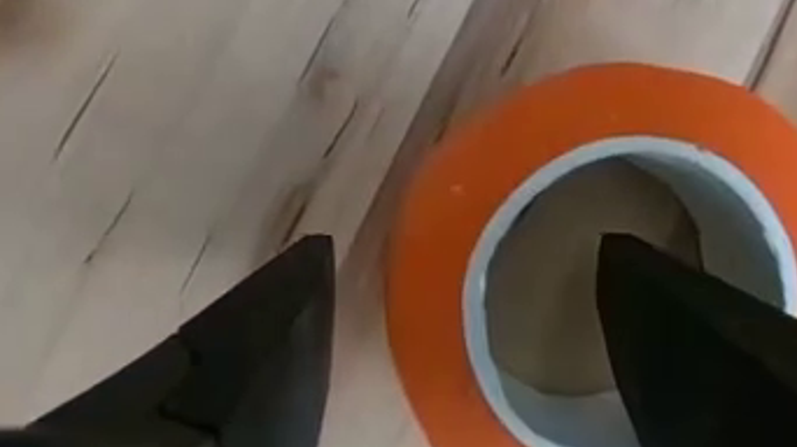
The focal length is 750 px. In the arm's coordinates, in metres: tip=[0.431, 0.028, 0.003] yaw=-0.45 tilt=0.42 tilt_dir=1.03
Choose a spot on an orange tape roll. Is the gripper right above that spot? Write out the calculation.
Orange tape roll: at (429, 294)
Where the gripper would land: (475, 261)
Gap right in the image ≈ -0.007 m
Gap up in the image ≈ -0.003 m
Image right, in the arm's axes = (cos(yaw), sin(yaw)) = (cos(-0.45), sin(-0.45)) = (0.900, -0.435)
Image up, in the arm's axes = (-sin(yaw), cos(yaw)) = (0.435, 0.900)
Move = gap right × image right + gap up × image up = -0.007 × (0.900, -0.435) + (-0.003) × (0.435, 0.900) = (-0.008, 0.000) m
Target = tip + move = (0.431, 0.028) + (-0.008, 0.000) = (0.423, 0.028) m
Length of the move = √((-0.008)² + 0.000²) = 0.008 m
Lined up (within 0.02 m)? 0.008 < 0.02, so yes
